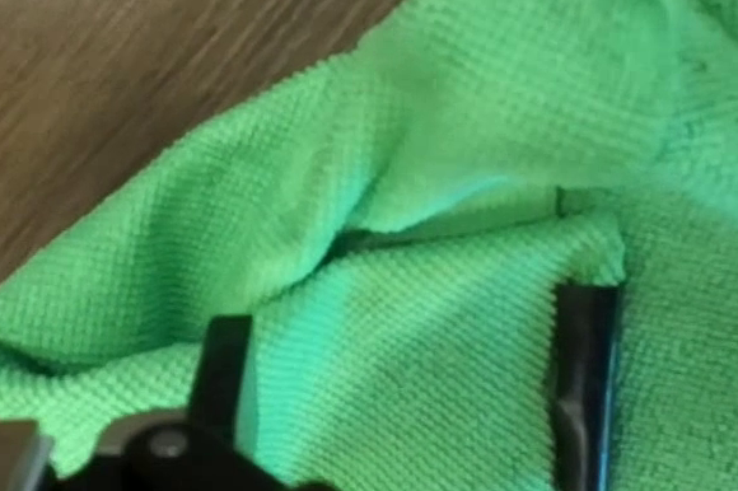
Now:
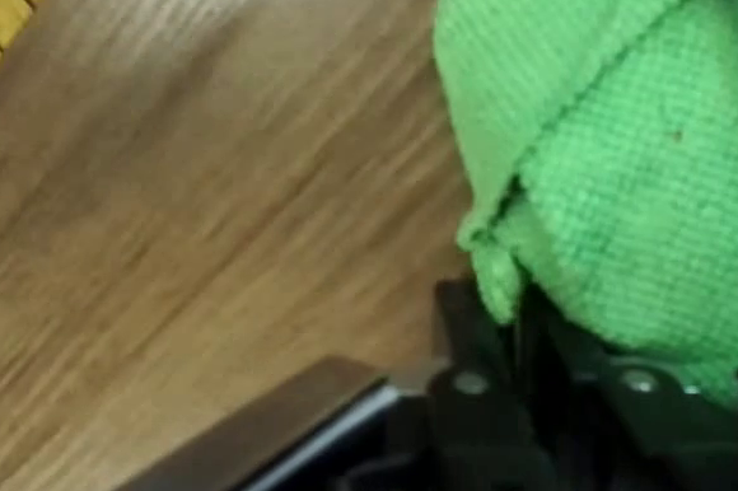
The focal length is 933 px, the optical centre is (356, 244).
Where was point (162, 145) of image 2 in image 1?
out of view
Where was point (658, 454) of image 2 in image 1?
on the gripper
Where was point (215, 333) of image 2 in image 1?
out of view
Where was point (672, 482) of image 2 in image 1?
on the gripper
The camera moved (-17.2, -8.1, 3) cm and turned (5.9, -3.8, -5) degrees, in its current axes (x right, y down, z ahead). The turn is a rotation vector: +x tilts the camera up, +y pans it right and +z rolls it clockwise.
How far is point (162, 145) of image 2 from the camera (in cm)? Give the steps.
Match in image 1: out of view, so can't triangulate
Depth ~ 18.6 cm
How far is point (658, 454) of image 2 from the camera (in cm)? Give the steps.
Match in image 1: it moves with the camera, so can't triangulate
Depth ~ 10.3 cm
